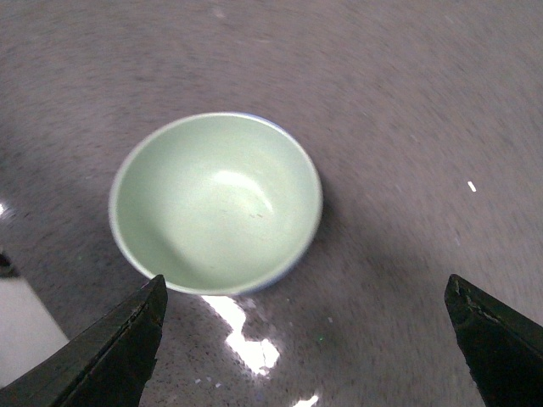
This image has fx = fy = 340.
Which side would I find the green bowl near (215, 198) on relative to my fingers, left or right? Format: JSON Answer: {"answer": "left"}
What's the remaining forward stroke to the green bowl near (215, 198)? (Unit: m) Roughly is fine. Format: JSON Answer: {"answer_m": 0.16}
